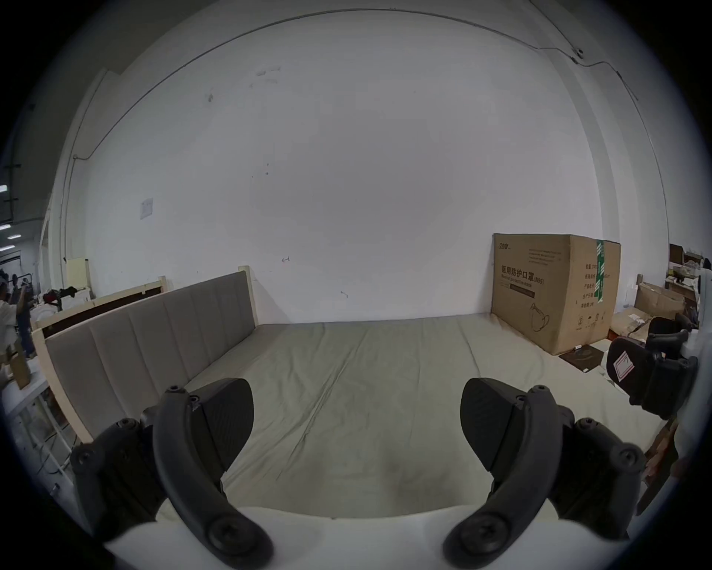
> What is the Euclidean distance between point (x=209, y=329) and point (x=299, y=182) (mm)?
Approx. 906 millimetres.
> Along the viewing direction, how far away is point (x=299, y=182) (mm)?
Approx. 1089 millimetres.
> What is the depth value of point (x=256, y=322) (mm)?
Approx. 1229 millimetres.
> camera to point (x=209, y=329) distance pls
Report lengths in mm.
Approx. 786 millimetres.
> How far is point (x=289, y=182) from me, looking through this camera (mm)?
Approx. 1092 millimetres.
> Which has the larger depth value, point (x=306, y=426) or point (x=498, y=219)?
Point (x=498, y=219).
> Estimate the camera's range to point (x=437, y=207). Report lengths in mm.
Approx. 1078 millimetres.
